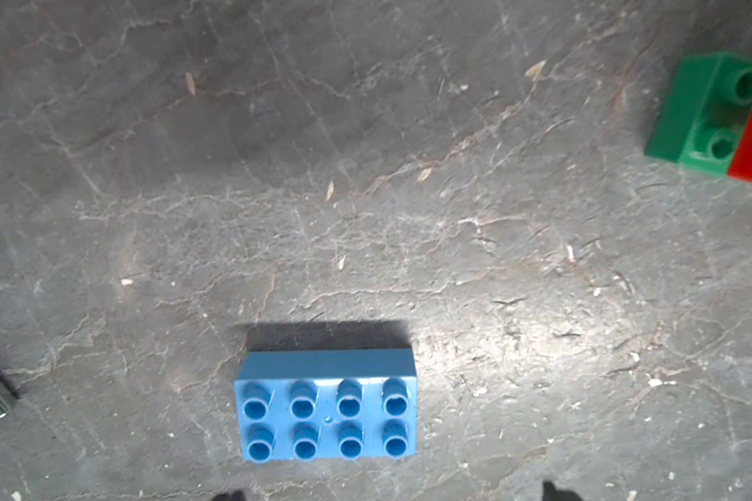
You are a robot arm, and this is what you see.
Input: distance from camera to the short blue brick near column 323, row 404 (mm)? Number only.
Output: 163
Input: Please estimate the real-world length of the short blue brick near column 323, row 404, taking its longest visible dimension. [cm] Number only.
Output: 6.2
